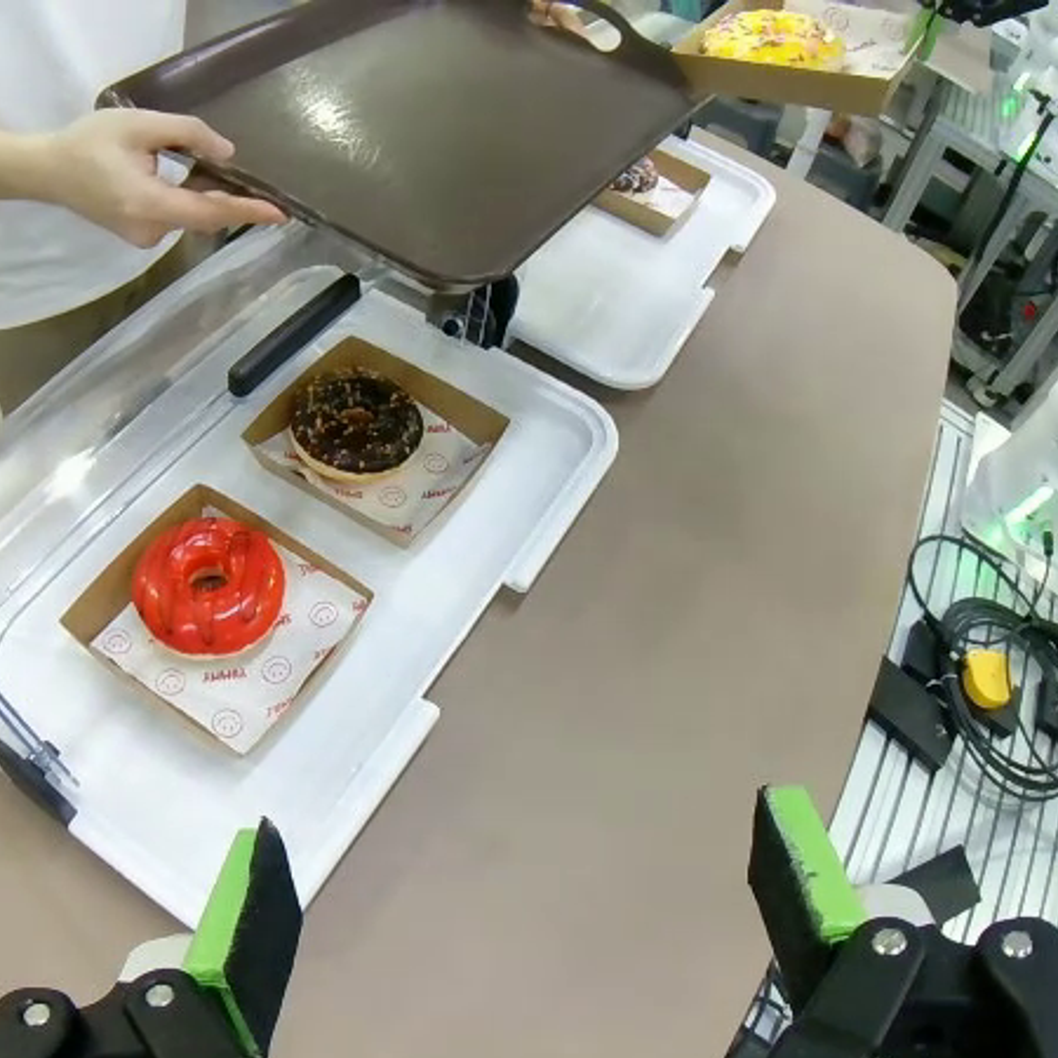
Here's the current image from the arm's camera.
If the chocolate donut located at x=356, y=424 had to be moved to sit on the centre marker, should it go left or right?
right
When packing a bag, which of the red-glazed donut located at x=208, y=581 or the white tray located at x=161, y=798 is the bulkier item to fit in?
the white tray
